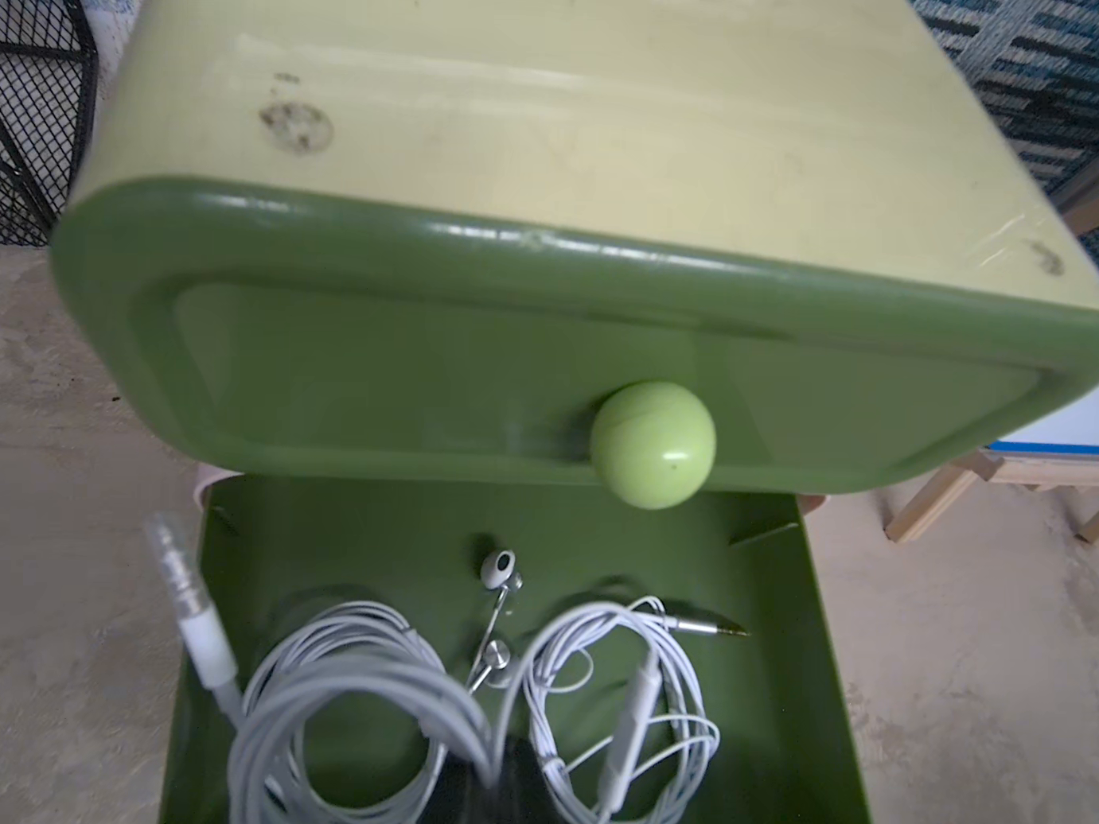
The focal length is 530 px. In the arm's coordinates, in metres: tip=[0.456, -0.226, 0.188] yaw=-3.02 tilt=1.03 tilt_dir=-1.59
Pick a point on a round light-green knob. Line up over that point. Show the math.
Round light-green knob: pixel (655, 429)
Spot straight below the gripper: (495, 765)
Error right in the picture ≈ 0.022 m
Error up in the picture ≈ 0.050 m
Picture right, in the arm's axes = (cos(yaw), sin(yaw)) = (cos(-3.02), sin(-3.02)) = (-0.993, -0.121)
Picture up, in the arm's axes = (-sin(yaw), cos(yaw)) = (0.121, -0.993)
Move = error right × picture right + error up × picture up = 0.022 × (-0.993, -0.121) + 0.050 × (0.121, -0.993) = (-0.016, -0.052) m
New position = tip + move = (0.456, -0.226) + (-0.016, -0.052) = (0.440, -0.278) m
Distance to move = √((-0.016)² + (-0.052)²) = 0.054 m
Lined up before moving (within 0.02 m)? 0.054 ≥ 0.02, so no
